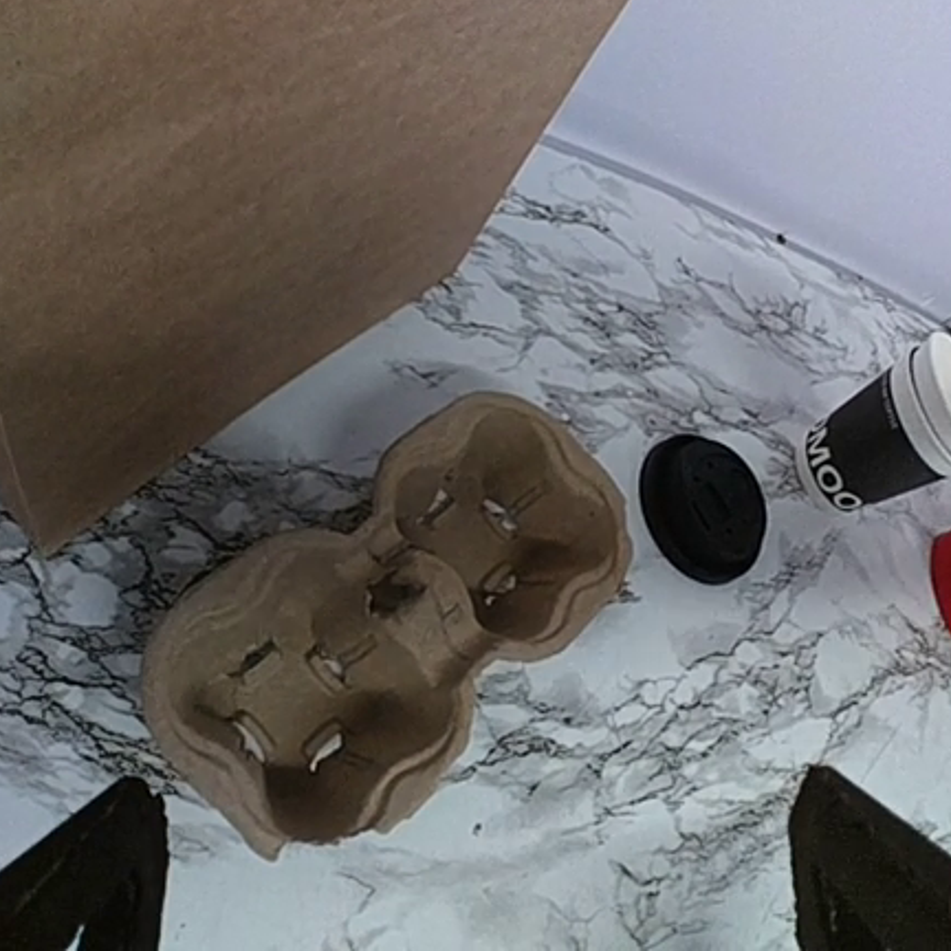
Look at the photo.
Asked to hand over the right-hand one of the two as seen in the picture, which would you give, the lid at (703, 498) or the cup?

the cup

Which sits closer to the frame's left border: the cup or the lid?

the lid

